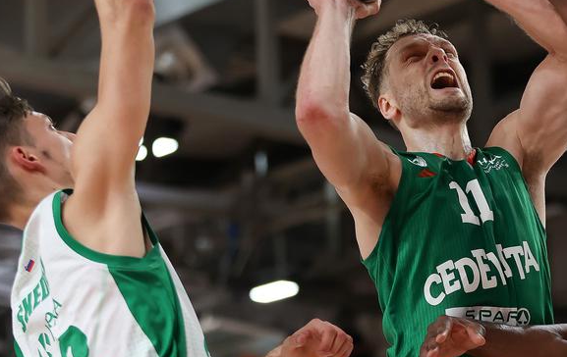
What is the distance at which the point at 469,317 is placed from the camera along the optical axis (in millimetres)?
5601

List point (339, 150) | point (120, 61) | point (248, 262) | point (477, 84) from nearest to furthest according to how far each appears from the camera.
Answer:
point (120, 61) → point (339, 150) → point (477, 84) → point (248, 262)

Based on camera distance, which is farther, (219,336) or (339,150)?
(219,336)

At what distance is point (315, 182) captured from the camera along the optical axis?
67.8 feet

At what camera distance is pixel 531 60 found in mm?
19670

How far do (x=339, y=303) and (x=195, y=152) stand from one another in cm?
268

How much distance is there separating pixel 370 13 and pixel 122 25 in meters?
1.38

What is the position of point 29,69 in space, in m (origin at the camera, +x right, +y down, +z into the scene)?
(-1.94, -0.84, 13.53)

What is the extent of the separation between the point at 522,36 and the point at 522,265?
13.6m

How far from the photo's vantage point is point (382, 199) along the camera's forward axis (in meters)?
5.80

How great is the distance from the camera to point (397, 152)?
6011 millimetres

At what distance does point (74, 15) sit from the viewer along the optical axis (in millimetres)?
14702

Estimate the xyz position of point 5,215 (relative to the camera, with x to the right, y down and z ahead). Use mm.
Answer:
(-834, 110, 5312)

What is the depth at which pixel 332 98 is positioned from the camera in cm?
544

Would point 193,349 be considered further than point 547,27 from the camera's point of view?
No

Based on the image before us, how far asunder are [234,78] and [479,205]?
45.2 feet

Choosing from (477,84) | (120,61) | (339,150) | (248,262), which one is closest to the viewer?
(120,61)

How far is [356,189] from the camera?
571cm

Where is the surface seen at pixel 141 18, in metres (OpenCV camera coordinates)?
(-0.38, -0.43, 4.69)

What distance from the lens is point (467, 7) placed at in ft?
57.6

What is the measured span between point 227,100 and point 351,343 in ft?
30.3

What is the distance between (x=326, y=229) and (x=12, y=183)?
17223 mm
